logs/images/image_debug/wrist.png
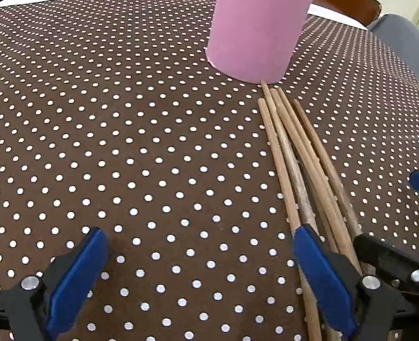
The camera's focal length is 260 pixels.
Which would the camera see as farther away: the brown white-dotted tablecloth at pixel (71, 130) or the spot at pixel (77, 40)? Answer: spot at pixel (77, 40)
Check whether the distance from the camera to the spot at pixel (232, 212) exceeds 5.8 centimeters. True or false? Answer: True.
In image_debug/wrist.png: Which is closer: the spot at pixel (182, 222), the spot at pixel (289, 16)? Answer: spot at pixel (182, 222)
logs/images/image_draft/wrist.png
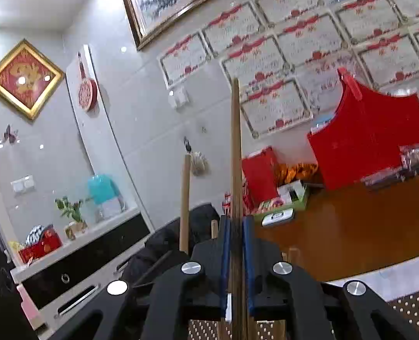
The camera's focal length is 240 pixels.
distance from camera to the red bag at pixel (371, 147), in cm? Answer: 62
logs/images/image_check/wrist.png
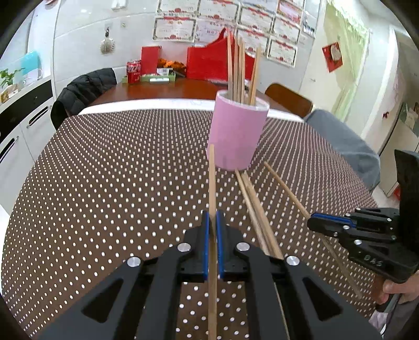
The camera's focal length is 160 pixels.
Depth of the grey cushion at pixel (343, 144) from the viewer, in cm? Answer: 48
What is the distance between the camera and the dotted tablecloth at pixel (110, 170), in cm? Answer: 21
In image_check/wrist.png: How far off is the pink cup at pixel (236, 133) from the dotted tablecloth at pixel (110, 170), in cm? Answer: 20
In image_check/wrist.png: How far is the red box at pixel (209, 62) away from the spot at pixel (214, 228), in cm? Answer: 95
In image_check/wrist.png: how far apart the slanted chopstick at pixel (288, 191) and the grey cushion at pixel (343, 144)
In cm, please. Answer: 49
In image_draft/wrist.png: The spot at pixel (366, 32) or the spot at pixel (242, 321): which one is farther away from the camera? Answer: spot at pixel (366, 32)
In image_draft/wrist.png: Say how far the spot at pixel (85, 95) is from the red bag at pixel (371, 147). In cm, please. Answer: 159
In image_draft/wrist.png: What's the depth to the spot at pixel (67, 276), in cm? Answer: 93
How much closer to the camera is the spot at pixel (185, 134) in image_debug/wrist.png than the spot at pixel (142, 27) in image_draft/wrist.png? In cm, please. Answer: 96
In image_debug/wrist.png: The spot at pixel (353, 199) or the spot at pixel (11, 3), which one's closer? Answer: spot at pixel (353, 199)
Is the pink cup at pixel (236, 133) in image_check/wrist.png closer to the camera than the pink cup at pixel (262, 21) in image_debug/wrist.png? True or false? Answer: False.
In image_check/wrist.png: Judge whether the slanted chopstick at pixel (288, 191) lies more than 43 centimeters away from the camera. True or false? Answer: False.
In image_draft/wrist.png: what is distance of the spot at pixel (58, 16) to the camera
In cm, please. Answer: 138
